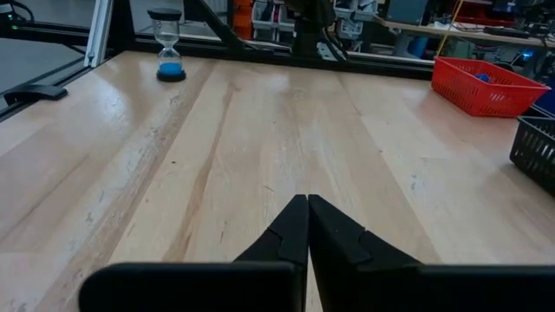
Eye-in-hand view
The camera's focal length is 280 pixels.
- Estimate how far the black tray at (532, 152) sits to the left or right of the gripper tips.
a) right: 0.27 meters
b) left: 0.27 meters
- a
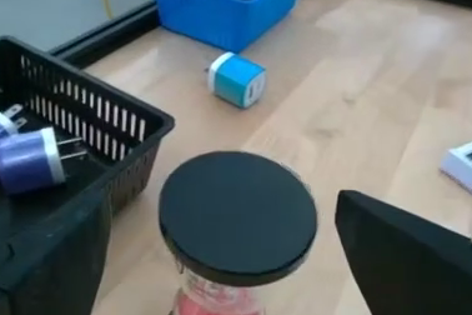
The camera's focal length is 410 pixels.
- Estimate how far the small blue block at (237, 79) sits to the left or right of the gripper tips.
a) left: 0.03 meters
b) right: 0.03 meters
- b
